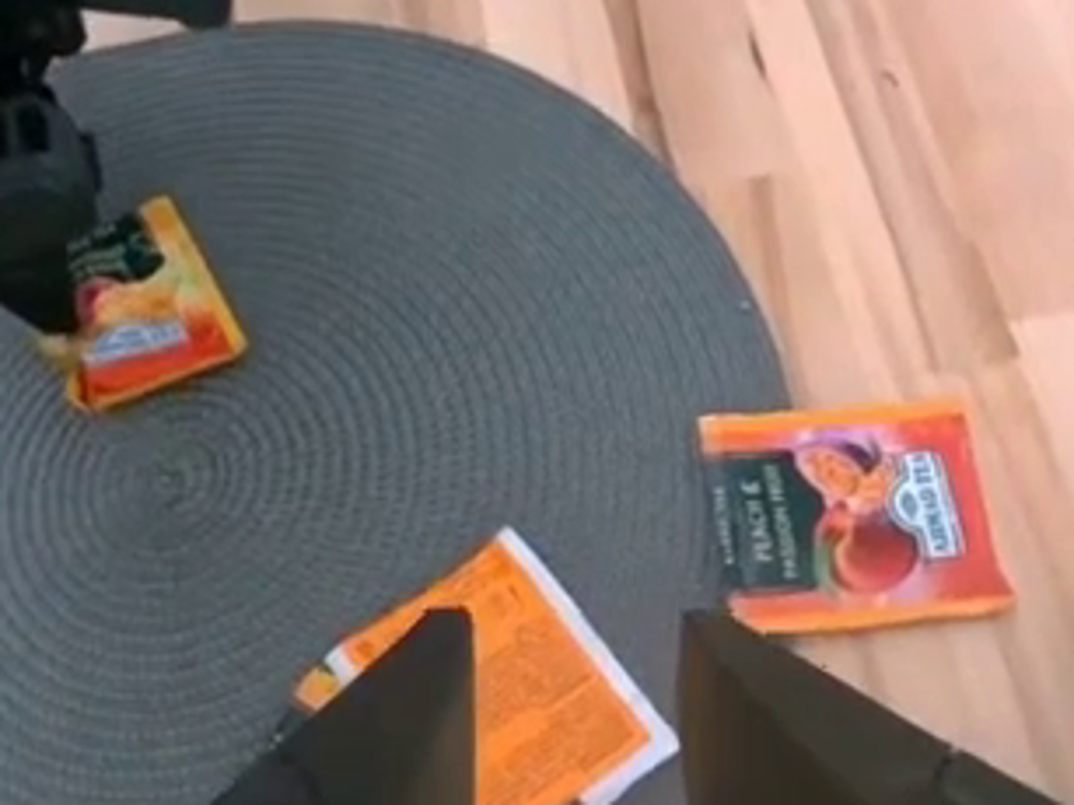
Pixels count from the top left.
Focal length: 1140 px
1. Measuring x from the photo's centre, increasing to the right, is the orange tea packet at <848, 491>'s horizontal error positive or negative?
positive
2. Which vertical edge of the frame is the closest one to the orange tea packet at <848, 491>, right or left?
right
